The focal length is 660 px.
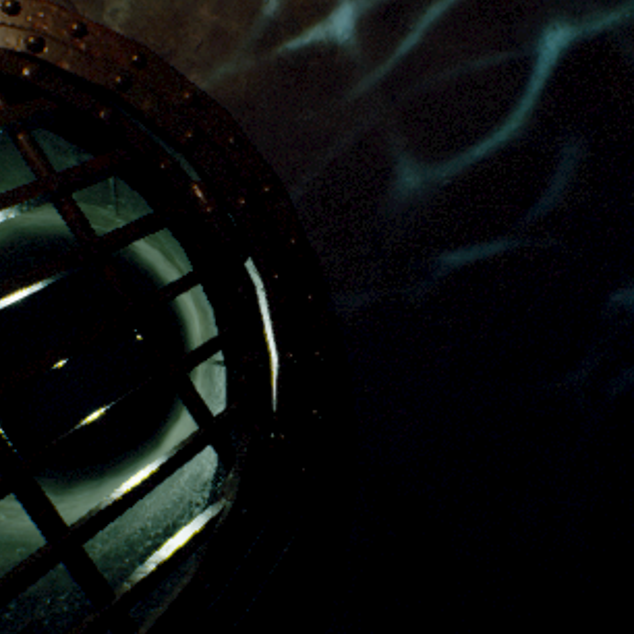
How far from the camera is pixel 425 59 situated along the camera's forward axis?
2695 mm

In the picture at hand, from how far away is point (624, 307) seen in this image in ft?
8.89

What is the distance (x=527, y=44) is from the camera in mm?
2504

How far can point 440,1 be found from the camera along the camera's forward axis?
260 cm

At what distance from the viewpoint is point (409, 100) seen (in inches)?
109

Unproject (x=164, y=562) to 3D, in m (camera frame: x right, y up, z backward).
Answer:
(-0.58, -0.94, -2.54)

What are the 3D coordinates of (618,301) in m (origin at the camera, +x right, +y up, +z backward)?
(1.24, 0.06, -2.71)

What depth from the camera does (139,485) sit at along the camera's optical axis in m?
2.56

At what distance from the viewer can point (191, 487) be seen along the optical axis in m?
4.17

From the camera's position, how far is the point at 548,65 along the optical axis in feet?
8.20

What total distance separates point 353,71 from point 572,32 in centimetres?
87

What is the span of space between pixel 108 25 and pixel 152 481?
6.39 feet

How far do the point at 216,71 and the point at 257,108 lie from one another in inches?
9.4

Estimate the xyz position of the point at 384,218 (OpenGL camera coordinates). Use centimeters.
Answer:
(30, 43, -294)

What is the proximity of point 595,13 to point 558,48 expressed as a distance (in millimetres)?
166

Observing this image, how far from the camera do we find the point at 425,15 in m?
2.64
